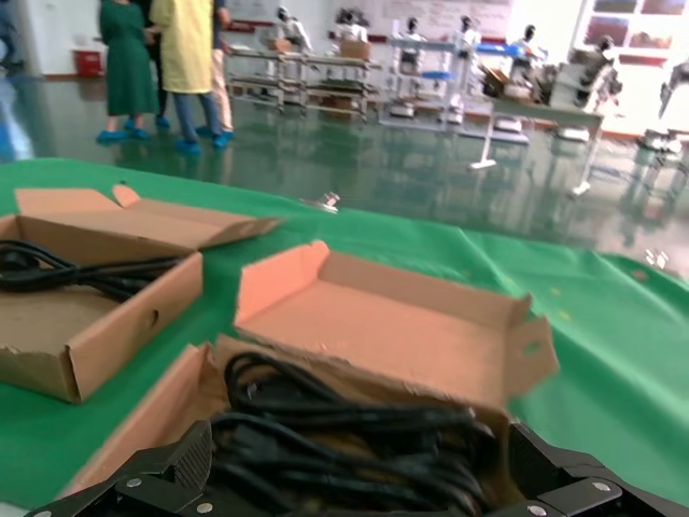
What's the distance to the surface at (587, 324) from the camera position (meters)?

0.470 meters.

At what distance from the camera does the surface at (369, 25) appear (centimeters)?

502.4 centimeters.

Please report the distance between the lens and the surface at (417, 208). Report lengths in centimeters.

268.6 centimeters.

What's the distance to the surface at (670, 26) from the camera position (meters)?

3.949 meters.

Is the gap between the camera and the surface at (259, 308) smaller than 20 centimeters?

No.

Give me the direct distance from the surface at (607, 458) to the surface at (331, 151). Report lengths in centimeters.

360.6 centimeters.

